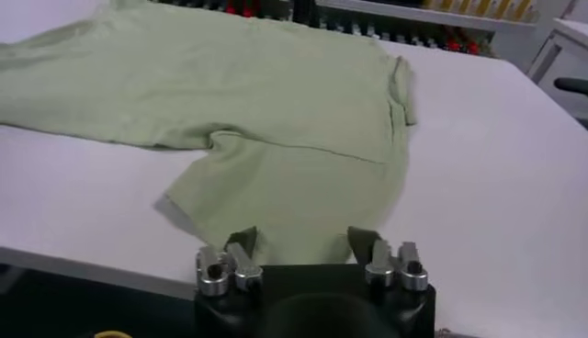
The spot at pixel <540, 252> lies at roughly 0.295 m from the camera.
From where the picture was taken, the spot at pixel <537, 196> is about 0.351 m away.
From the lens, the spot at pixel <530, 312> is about 0.250 m away.
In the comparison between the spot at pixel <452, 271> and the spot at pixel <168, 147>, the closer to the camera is the spot at pixel <452, 271>.
